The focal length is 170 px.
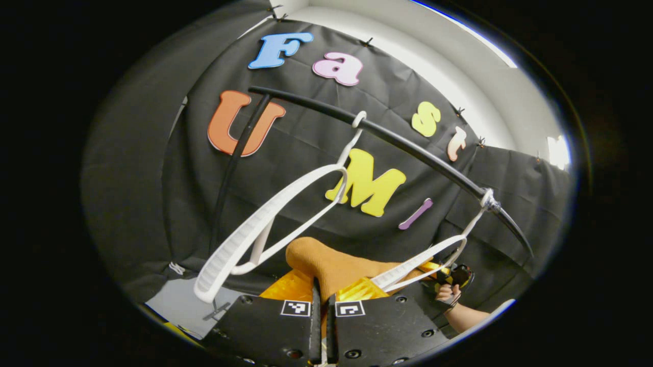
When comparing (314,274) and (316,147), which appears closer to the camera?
(314,274)

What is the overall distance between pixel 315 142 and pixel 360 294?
0.597 meters

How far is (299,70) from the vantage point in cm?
47.5

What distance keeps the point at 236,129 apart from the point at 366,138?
1.714 feet

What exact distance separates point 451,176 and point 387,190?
572 millimetres

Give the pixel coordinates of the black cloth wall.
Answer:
[153,204]

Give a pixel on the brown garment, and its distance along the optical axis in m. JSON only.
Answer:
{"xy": [339, 266], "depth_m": 0.105}

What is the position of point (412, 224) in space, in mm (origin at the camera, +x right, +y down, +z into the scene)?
(535, 247, 880)

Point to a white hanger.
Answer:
(265, 224)

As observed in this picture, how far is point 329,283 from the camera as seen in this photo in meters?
0.088

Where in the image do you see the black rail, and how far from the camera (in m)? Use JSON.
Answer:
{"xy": [387, 138], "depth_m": 0.181}

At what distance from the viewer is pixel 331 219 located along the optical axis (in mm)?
722

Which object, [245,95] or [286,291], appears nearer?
[286,291]

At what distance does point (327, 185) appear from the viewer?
67.4 cm

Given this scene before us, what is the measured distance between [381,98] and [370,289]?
2.476 feet

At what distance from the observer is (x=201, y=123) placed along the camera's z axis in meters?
0.460

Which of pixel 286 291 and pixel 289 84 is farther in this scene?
pixel 289 84

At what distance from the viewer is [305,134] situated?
587 mm

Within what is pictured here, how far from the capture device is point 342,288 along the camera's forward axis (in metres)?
0.086

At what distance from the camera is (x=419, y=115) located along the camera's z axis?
630 millimetres

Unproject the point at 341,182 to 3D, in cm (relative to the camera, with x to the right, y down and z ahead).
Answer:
(6.3, -2.9, 68.0)
